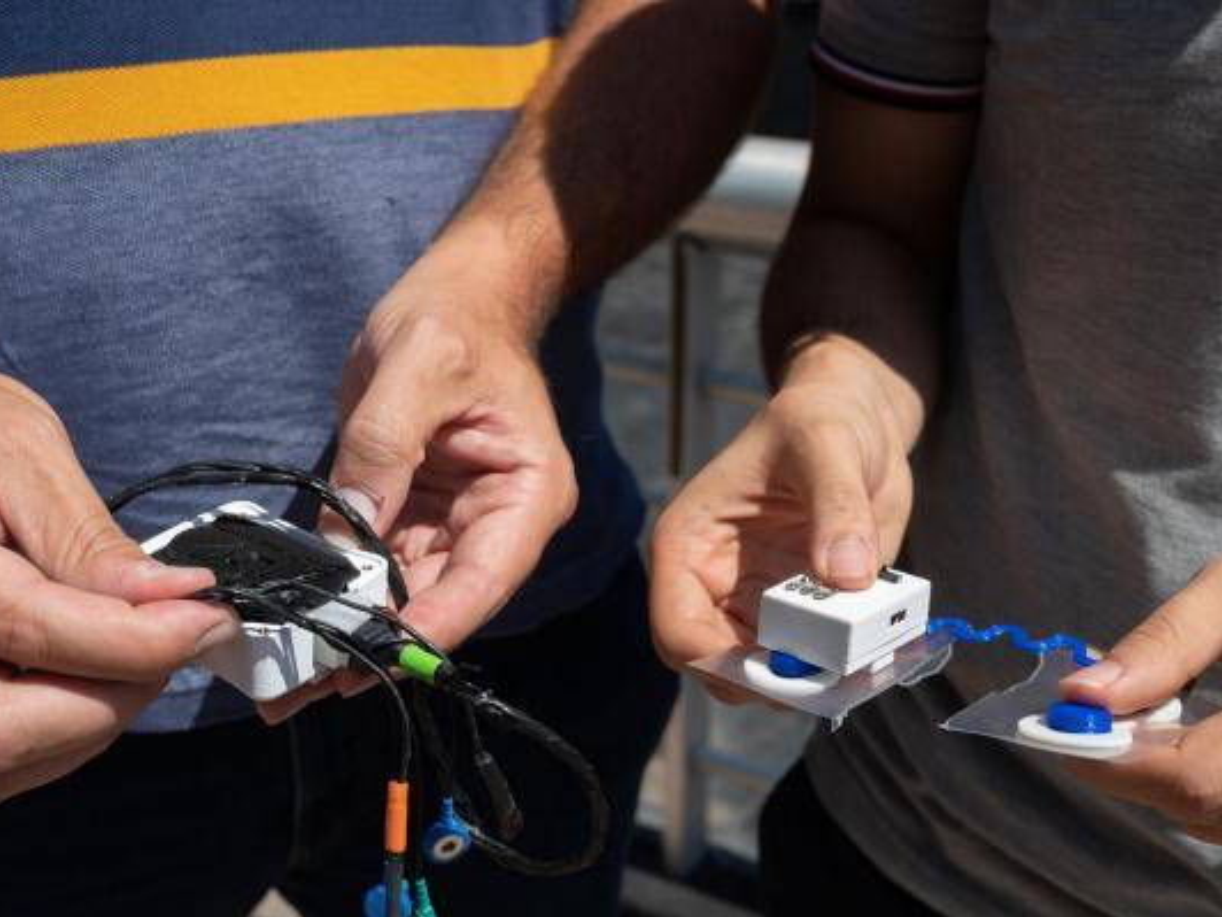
**Question:** Quick check: width of the white plastic sensor housing at (285, 642) (centimeters)?
**Answer:** 6.8

**Question:** In the real world, how wide is the prototype sensor device at (276, 561) (centimeters)?
**Answer:** 6.3

**Question:** Using depth, how far is the blue wire at (1014, 637) from the coiled black wire at (382, 658) (centimeters)?
**Answer:** 19.8

